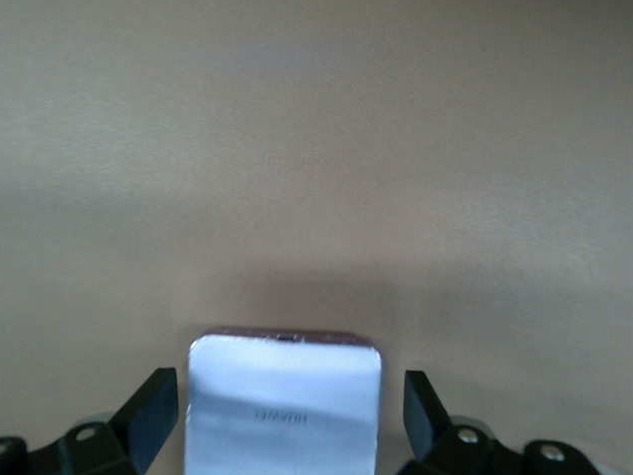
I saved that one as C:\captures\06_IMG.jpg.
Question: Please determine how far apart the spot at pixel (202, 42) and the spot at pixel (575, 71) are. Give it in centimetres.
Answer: 15.8 centimeters.

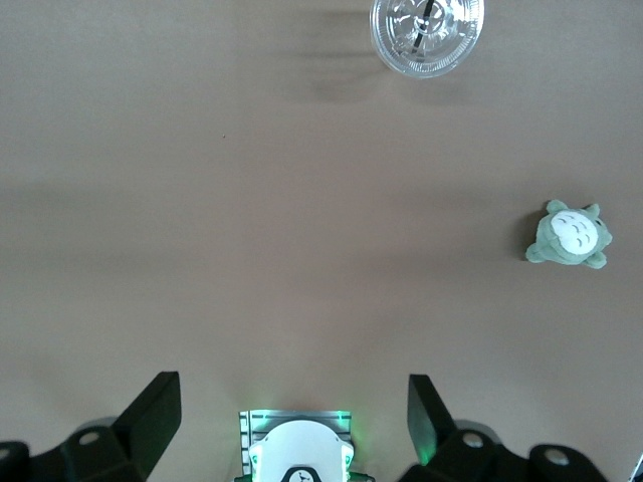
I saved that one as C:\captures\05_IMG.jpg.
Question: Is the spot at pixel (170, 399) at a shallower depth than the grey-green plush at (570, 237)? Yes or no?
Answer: Yes.

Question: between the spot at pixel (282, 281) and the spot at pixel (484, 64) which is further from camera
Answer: The spot at pixel (282, 281).

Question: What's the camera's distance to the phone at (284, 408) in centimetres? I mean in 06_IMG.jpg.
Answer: 15.2 centimeters.

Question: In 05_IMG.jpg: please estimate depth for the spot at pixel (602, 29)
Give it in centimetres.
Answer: 47.3 centimeters.

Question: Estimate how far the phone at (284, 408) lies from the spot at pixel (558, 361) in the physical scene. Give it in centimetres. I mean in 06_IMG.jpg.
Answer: 12.1 centimeters.

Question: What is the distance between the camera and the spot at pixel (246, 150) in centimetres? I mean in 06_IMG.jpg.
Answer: 16.2 centimeters.

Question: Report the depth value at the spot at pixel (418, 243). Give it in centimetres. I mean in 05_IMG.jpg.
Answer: 57.1 centimeters.

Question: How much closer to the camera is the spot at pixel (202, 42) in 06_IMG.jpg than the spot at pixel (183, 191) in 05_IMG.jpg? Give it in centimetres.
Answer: 37.2 centimeters.

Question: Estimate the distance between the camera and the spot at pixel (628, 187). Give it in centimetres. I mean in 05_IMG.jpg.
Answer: 54.8 centimeters.

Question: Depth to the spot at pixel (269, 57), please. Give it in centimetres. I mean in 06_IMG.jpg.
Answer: 16.1 centimeters.

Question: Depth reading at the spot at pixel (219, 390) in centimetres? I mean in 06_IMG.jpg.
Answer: 15.2 centimeters.

